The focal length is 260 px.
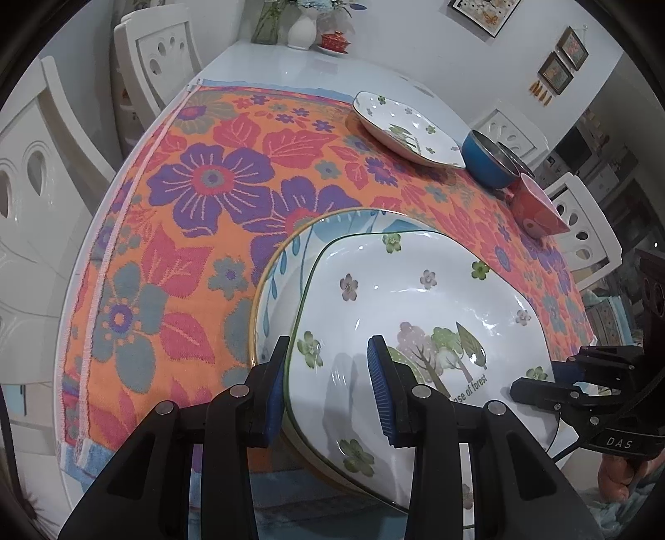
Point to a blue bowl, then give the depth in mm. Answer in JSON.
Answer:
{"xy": [491, 160], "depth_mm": 315}

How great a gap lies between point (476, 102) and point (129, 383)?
4.737 ft

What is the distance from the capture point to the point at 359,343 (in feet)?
0.474

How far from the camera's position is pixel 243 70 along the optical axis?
1.183ft

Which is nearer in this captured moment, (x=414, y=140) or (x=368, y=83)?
(x=414, y=140)

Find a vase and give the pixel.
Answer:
(301, 29)

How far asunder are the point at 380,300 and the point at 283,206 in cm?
10.6

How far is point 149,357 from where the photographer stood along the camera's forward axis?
4.45 inches

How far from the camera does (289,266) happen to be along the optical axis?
14.5 centimetres

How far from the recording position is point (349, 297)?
153mm

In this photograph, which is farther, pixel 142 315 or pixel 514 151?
pixel 514 151

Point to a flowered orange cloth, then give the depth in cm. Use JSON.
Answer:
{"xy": [199, 232], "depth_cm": 16.2}

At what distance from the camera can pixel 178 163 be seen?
18.5 centimetres

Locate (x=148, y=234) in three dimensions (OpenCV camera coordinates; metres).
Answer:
(-0.130, -0.031, 0.147)

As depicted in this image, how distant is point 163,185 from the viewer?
16.9 cm

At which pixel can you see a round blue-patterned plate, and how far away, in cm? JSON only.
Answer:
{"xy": [282, 290], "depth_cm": 14.1}

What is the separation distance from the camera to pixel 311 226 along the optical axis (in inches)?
6.18

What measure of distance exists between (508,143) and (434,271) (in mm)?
972

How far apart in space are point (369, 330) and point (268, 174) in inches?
6.26

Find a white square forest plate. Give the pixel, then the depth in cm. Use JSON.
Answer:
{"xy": [415, 315], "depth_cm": 16.8}

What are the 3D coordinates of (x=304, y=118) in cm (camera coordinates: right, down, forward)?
(-3.3, -20.8, 28.7)

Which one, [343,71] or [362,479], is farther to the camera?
[343,71]

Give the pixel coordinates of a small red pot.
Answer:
(334, 42)
